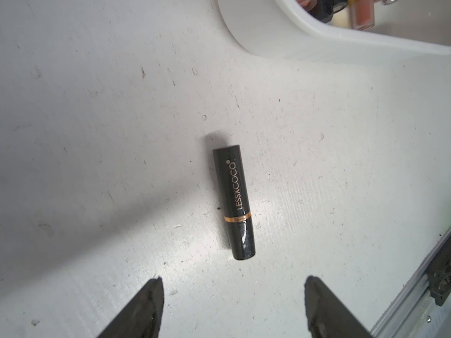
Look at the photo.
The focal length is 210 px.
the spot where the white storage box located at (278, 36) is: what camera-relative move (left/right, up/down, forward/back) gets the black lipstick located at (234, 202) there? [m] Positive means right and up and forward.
0.026, 0.098, -0.023

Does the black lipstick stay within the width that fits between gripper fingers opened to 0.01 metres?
Nope

